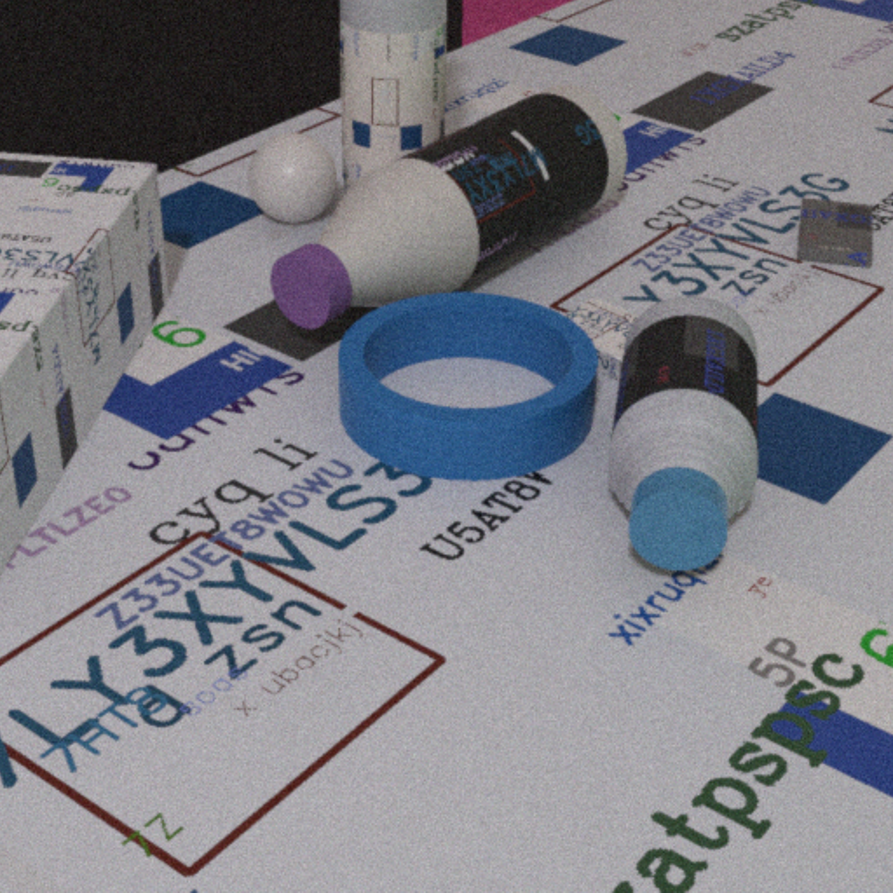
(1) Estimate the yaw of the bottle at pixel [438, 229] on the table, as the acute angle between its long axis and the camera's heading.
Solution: 37°.
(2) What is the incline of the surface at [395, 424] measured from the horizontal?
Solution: 90°.
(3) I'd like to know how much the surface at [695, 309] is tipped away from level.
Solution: 1°.
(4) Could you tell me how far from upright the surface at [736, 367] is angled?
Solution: 50°.
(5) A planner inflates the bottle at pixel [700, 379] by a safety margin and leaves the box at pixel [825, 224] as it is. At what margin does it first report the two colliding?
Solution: 13.7 cm.
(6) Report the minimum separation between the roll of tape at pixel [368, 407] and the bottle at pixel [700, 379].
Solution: 0.9 cm.
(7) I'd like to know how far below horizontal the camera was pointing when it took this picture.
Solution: 33°.
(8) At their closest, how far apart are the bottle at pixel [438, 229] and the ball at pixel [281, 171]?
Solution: 4.0 cm.
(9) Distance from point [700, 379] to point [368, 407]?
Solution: 11.5 cm.
